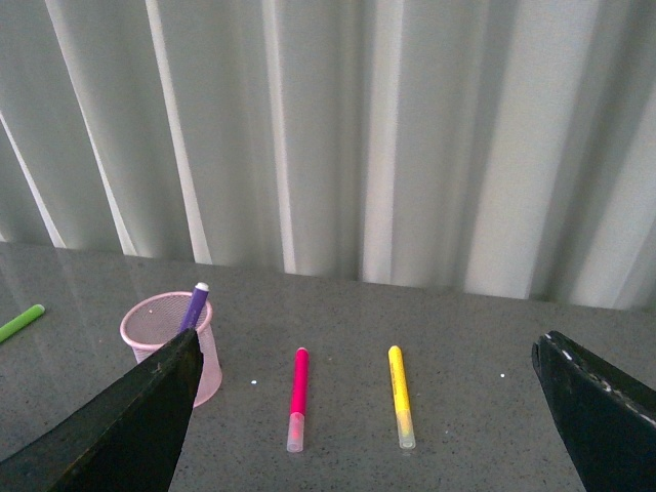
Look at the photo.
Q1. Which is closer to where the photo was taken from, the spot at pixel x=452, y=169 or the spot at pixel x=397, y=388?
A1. the spot at pixel x=397, y=388

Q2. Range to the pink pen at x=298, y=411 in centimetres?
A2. 42.6 cm

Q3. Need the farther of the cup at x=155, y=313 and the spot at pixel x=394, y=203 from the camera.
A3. the spot at pixel x=394, y=203

